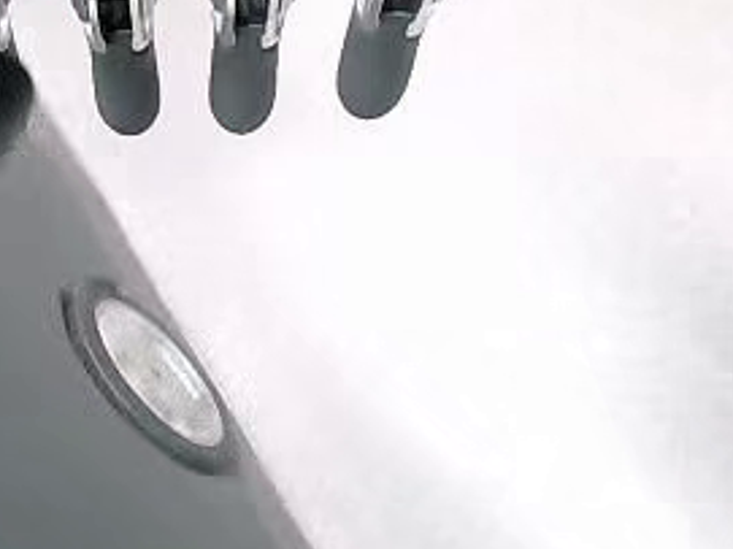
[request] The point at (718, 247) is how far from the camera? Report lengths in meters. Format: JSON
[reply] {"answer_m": 0.630}
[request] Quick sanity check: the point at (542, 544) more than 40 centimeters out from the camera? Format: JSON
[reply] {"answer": true}
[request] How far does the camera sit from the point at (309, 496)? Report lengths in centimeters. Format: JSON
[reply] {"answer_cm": 65.1}
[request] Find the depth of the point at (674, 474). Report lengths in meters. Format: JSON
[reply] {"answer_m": 0.597}
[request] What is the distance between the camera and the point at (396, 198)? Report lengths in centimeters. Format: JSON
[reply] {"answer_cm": 70.2}
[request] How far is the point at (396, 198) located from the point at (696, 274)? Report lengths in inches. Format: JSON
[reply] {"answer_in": 8.1}
